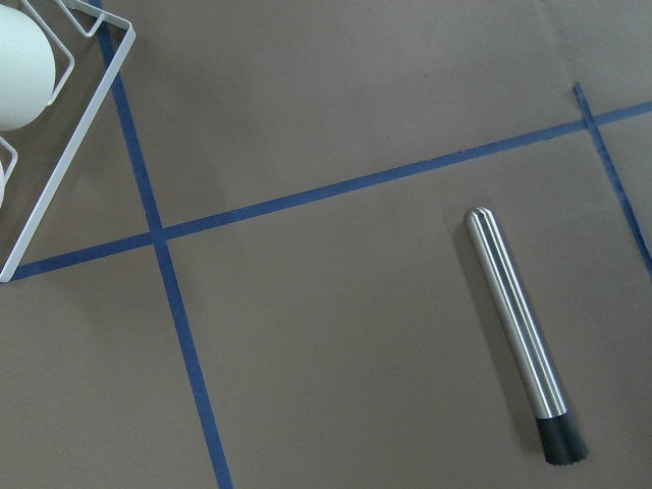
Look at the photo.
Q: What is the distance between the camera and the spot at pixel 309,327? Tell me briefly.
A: The spot at pixel 309,327 sits about 37.2 cm away.
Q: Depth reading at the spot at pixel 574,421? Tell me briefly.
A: It's 38.6 cm away.
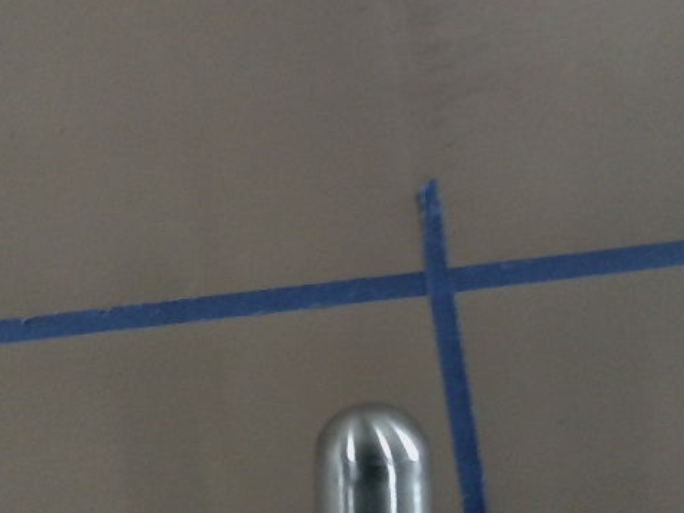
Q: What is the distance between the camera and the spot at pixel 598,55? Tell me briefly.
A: The spot at pixel 598,55 sits about 27.5 cm away.
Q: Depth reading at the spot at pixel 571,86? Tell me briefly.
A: It's 27.3 cm away.
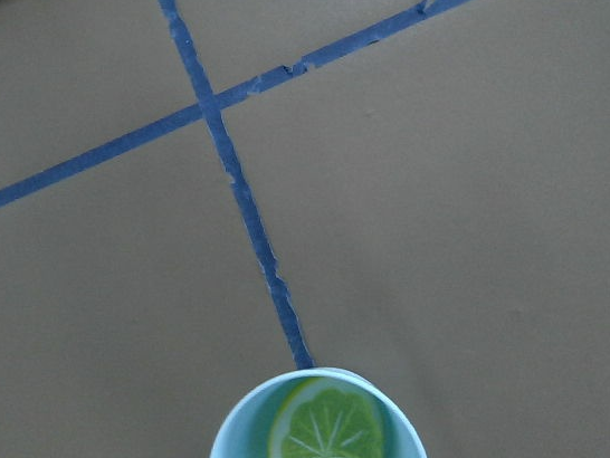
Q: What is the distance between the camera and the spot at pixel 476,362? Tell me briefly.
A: The spot at pixel 476,362 sits about 25.8 cm away.
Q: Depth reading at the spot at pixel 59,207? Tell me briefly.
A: It's 29.3 cm away.
